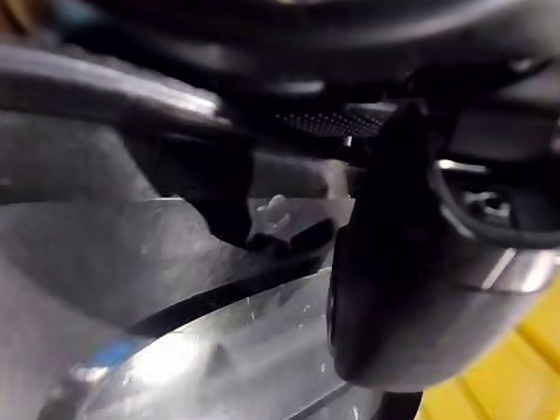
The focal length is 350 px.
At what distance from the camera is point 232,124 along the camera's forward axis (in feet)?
0.22

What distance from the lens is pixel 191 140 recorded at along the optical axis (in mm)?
67

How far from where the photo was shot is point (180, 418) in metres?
0.12

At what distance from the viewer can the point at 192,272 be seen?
0.09m

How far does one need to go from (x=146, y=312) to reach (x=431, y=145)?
79 mm

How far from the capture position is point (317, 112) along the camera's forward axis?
68 millimetres

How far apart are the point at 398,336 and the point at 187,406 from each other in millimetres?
89

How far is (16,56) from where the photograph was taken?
0.164ft

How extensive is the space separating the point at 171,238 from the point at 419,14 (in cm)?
6.8

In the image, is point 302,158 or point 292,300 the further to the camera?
point 292,300

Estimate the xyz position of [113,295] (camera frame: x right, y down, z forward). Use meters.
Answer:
(-0.040, 0.021, 0.084)

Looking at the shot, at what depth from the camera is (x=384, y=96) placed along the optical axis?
0.06 m

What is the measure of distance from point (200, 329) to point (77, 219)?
2.03 inches

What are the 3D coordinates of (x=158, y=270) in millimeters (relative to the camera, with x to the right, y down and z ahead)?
(-30, 15, 88)

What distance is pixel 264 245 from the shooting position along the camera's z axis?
0.10m

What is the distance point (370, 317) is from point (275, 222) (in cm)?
4.0

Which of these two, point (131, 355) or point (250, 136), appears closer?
point (250, 136)

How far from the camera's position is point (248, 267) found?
0.325 feet

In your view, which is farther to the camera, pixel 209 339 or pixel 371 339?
pixel 209 339

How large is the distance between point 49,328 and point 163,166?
0.160 feet

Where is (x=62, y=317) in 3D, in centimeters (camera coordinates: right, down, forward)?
(-5.0, 2.5, 8.1)
